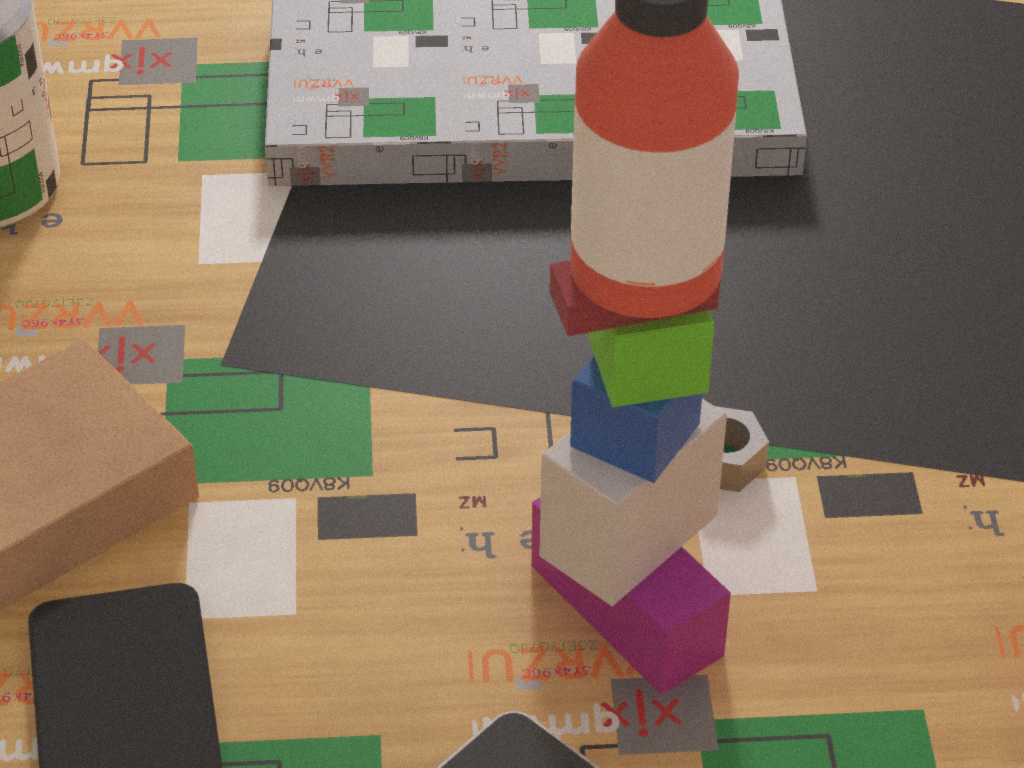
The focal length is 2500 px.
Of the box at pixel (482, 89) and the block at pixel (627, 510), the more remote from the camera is the box.
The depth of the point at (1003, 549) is 104.2 cm.
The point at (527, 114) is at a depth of 120.1 cm.
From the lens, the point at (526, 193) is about 120.0 cm away.
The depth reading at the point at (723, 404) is 110.0 cm.
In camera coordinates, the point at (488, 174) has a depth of 120.1 cm.
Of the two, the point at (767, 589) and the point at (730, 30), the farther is the point at (730, 30).
